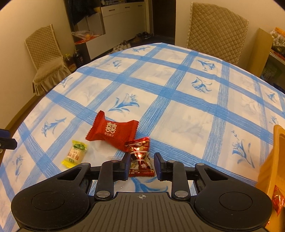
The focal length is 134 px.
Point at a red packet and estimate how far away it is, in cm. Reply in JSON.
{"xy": [112, 132], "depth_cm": 17.9}
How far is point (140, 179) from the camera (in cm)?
16.2
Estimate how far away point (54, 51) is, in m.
1.31
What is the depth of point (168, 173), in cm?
9.2
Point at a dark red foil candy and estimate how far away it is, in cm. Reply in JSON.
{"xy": [141, 157], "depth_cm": 16.5}
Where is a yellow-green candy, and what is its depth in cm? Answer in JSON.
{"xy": [75, 154], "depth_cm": 17.5}
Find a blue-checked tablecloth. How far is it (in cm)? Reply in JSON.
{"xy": [178, 93], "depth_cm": 25.4}
